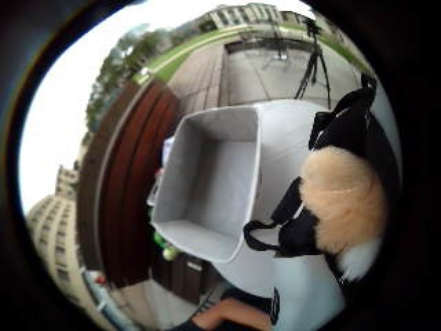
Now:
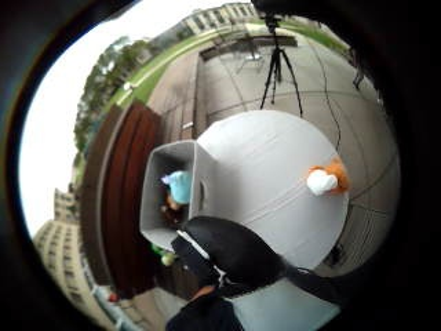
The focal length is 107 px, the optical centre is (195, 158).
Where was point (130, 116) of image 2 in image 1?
[148, 94]
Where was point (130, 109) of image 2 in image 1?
[149, 87]
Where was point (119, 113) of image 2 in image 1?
[136, 90]
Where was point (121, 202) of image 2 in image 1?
[126, 183]
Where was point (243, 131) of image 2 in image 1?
[290, 118]
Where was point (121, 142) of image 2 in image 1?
[136, 118]
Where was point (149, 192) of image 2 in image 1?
[173, 171]
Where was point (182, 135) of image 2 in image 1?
hidden
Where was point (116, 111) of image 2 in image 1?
[133, 87]
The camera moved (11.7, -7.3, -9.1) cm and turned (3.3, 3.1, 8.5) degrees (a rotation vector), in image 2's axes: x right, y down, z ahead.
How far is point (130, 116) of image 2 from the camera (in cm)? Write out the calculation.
Same point in image 1: (148, 94)
Lens distortion: too large to triangulate
Depth by eye ~ 114.7 cm
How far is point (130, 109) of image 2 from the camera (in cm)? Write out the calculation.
Same point in image 1: (149, 87)
Lens distortion: too large to triangulate
Depth by eye ~ 115.9 cm
